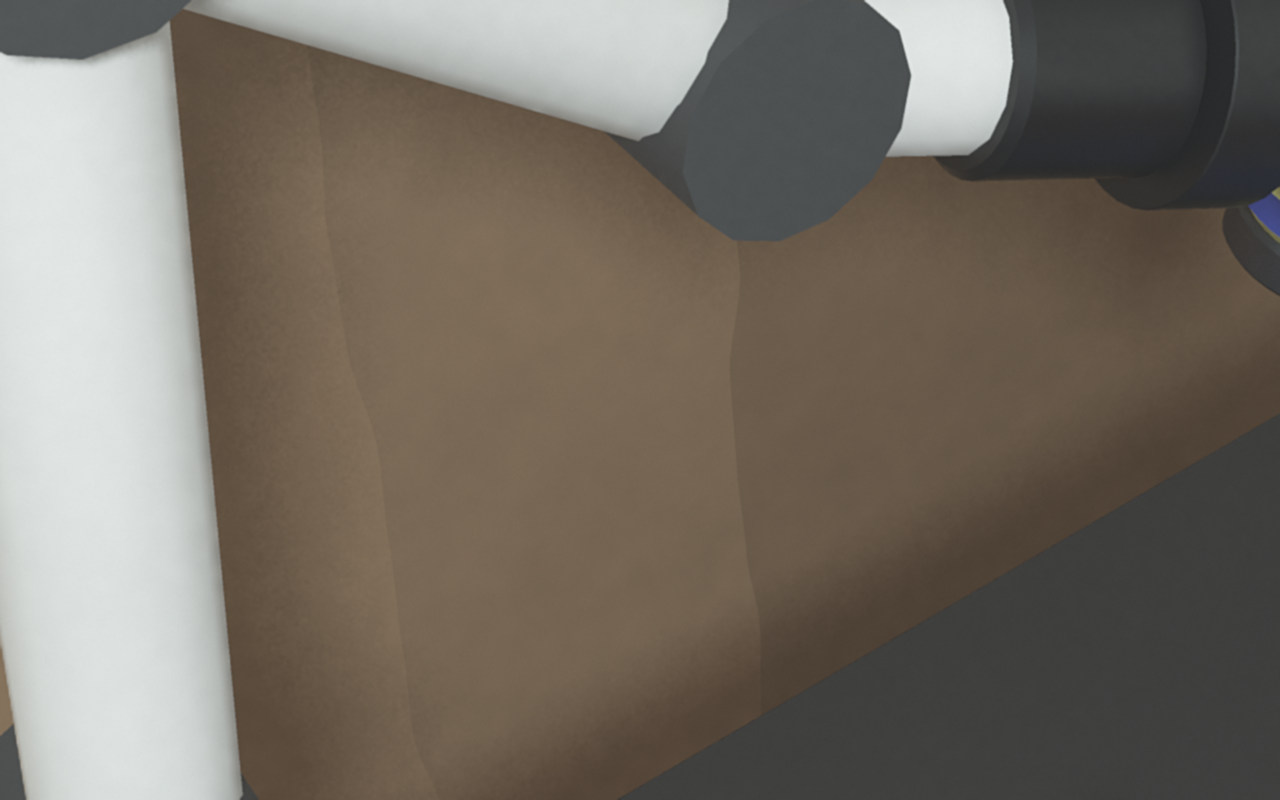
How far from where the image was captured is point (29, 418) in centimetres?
55.3

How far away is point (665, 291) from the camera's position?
1.163 metres

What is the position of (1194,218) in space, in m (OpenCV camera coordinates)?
(0.282, -0.092, 1.368)

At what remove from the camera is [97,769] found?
613 mm

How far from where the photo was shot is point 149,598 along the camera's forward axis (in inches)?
23.13

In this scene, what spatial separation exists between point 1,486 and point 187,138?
419 mm

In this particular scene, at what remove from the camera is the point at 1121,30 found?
2.255ft

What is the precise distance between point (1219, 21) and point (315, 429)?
48.9 centimetres

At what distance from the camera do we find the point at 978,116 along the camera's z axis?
0.686m

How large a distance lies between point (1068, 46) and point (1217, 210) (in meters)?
0.720

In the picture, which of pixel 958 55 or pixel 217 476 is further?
pixel 217 476

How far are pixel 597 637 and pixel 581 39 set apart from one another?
68.3 centimetres

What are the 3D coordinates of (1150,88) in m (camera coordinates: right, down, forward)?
(0.132, -0.080, 0.693)

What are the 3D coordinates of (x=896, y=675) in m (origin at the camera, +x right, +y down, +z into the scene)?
(0.088, 0.094, 0.923)

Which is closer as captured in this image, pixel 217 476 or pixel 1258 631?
pixel 1258 631

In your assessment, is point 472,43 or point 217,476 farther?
point 217,476

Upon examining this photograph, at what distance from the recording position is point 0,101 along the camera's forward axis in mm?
507

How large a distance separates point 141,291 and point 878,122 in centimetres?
20.8

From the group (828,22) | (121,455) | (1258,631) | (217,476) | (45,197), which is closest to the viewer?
(45,197)

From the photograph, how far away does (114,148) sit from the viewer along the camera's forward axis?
20.50 inches

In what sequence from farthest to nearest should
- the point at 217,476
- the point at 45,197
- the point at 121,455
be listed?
the point at 217,476 > the point at 121,455 > the point at 45,197

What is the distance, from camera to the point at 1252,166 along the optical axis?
0.711m

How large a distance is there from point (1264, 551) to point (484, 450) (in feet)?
1.138
